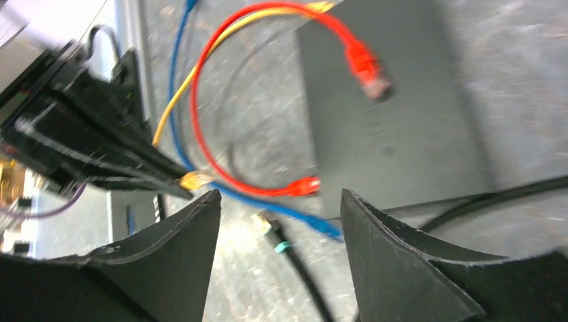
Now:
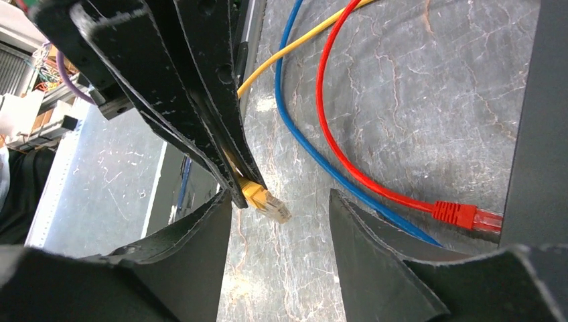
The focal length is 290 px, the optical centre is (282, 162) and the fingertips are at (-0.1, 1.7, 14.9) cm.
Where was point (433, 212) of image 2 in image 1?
[290, 192]
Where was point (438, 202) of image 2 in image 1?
[290, 184]
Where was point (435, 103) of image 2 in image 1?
[275, 117]
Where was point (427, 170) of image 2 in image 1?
[284, 164]
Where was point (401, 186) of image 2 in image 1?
[273, 182]
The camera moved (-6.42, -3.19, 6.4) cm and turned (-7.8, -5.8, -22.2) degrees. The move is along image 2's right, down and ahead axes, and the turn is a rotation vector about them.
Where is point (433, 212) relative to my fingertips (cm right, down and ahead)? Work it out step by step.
In image 1: (290, 192)
Lens distortion: small
With the camera's turn undone = (290, 192) rotated by (7.8, 5.8, 22.2) degrees = (314, 160)
Disparity in x = 314 - 433 = -119 px
Pixels from centre = 314 - 282 = 32 px
Depth = (focal length * move right - pixels from centre * move ahead) / disparity = (290 * (-6.42) - 32 * 6.4) / (-119) = (-1861.8 - 204.8) / (-119) = -2066.6 / (-119) = 17.4 cm
Right of the camera = (x - centre x) * depth / focal length = (433 - 282) * 17.4 / 290 = 9.1 cm
Down from the camera = (y - centre y) * depth / focal length = (212 - 162) * 17.4 / 290 = 3.0 cm
Offset = (right, down, depth) - fingertips = (9.1, 3.0, 17.4) - (-0.1, 1.7, 14.9) = (9.2, 1.3, 2.5) cm
Between the fingers? no
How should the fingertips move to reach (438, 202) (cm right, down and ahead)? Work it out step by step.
In image 1: (290, 184)
Lens distortion: small
With the camera's turn undone = (290, 184) rotated by (7.8, 5.8, 22.2) degrees = (317, 152)
Disparity in x = 317 - 438 = -121 px
Pixels from centre = 317 - 282 = 35 px
Depth = (focal length * move right - pixels from centre * move ahead) / disparity = (290 * (-6.42) - 35 * 6.4) / (-121) = (-1861.8 - 224) / (-121) = -2085.8 / (-121) = 17.2 cm
Right of the camera = (x - centre x) * depth / focal length = (438 - 282) * 17.2 / 290 = 9.3 cm
Down from the camera = (y - centre y) * depth / focal length = (202 - 162) * 17.2 / 290 = 2.4 cm
Offset = (right, down, depth) - fingertips = (9.3, 2.4, 17.2) - (-0.1, 1.7, 14.9) = (9.4, 0.7, 2.3) cm
Between the fingers? no
